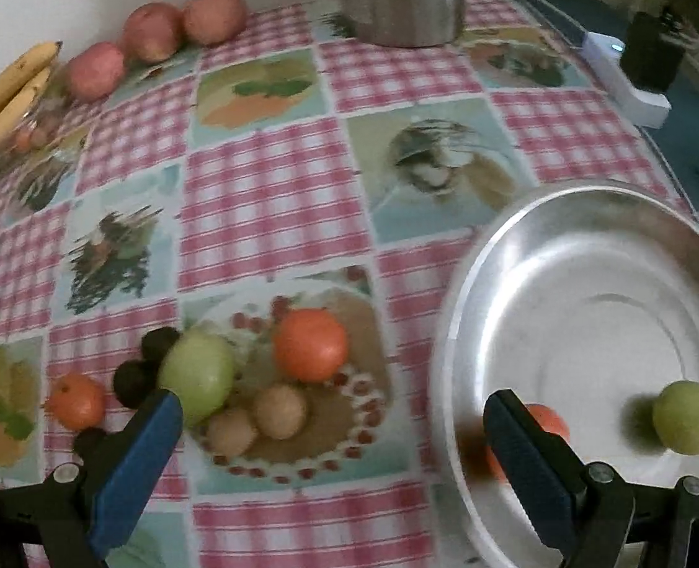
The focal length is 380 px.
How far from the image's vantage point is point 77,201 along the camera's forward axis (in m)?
0.269

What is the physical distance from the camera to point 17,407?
0.195 metres

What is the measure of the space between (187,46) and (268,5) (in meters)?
0.111

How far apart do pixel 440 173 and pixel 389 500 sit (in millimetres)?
195

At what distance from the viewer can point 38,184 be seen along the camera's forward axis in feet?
0.949

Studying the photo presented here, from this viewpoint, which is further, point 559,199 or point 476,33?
point 476,33

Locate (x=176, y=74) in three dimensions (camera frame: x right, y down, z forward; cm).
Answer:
(-18.1, -22.4, 32.9)

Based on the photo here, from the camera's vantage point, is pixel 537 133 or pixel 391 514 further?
pixel 537 133

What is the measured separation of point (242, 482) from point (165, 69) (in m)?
0.413

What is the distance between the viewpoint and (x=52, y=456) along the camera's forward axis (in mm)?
179

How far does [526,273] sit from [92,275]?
291 mm

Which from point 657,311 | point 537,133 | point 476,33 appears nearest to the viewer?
point 657,311

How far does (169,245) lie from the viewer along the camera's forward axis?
0.773 feet

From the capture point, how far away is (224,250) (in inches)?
9.01

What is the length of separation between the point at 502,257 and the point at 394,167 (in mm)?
98

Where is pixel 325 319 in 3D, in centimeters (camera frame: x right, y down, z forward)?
(-1.1, 1.6, 17.7)

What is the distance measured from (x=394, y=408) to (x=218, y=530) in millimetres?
114

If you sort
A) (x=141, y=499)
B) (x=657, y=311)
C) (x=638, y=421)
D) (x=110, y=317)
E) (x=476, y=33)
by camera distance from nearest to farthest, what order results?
1. (x=141, y=499)
2. (x=638, y=421)
3. (x=657, y=311)
4. (x=110, y=317)
5. (x=476, y=33)

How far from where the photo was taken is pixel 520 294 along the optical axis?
195 mm

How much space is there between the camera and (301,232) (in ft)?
0.748

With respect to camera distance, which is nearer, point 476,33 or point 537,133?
point 537,133

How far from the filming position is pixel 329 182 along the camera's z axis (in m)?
0.242

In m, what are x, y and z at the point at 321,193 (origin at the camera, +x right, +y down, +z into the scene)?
(-0.018, -0.058, 0.239)
